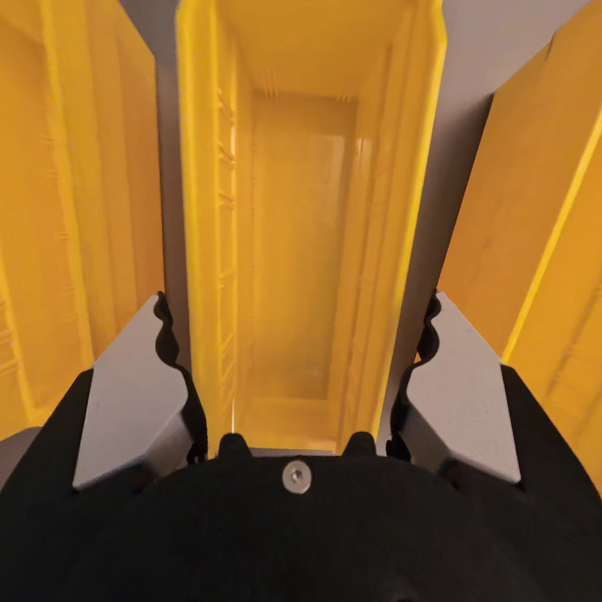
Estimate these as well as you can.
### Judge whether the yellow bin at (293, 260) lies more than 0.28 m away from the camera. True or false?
false

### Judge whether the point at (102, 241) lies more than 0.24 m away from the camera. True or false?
false

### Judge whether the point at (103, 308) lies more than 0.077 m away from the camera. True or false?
true

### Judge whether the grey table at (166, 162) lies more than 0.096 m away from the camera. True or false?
true

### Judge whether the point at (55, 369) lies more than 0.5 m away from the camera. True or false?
false

